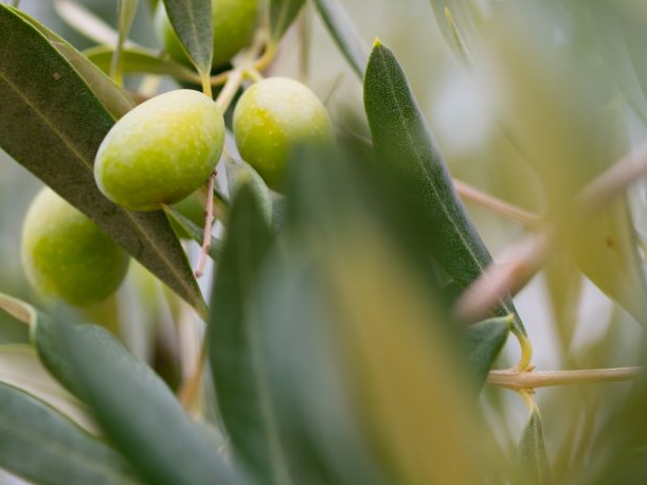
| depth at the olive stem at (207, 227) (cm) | 19 |
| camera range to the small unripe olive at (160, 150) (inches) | 7 |
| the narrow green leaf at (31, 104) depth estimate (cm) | 20 |
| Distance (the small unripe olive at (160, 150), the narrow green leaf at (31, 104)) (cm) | 2 |
